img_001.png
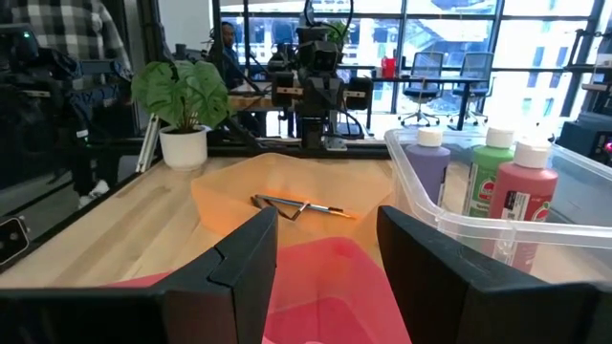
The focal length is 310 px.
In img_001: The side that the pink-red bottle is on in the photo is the right.
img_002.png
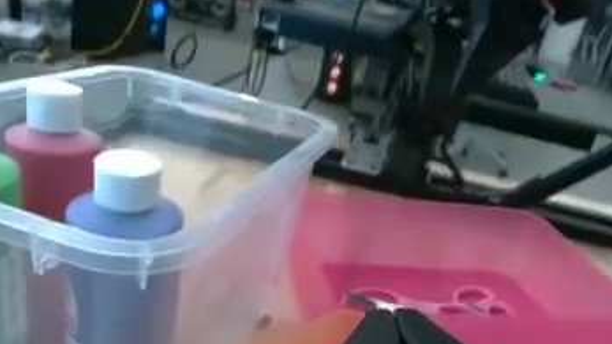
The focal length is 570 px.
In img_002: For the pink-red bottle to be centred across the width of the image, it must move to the right.
